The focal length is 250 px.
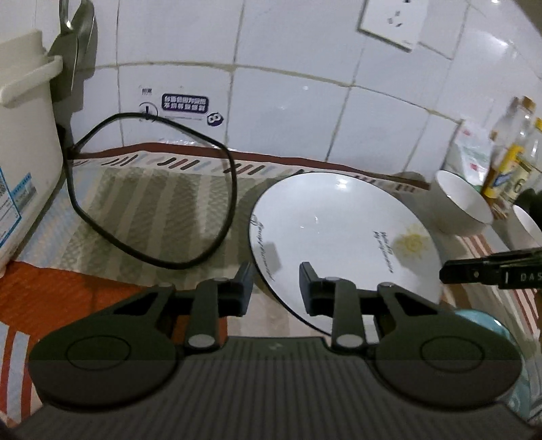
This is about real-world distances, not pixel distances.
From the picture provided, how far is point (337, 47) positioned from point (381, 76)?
7.6 cm

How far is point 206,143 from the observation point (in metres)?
0.33

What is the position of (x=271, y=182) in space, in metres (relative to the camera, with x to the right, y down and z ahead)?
(-0.002, -0.032, 0.314)

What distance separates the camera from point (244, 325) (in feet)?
0.59

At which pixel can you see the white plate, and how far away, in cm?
(342, 237), 26.1 cm

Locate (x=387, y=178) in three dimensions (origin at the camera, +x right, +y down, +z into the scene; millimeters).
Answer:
(191, -50, 390)

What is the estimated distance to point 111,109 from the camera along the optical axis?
0.901 ft

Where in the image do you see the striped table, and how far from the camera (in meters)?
(152, 190), 0.263 meters

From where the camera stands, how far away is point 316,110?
1.043 ft

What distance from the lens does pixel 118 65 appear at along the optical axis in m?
0.24

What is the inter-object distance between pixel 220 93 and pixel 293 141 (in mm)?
122

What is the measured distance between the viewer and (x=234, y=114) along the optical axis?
31.1 cm

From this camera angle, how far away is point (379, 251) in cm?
25.3

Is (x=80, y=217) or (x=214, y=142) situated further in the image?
(x=214, y=142)

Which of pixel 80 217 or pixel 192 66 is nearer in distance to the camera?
pixel 80 217

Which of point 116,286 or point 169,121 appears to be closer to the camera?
point 116,286

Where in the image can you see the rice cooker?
[24,135]

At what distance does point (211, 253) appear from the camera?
223mm

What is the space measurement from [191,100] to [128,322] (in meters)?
0.29

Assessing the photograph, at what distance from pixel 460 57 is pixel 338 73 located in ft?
0.71
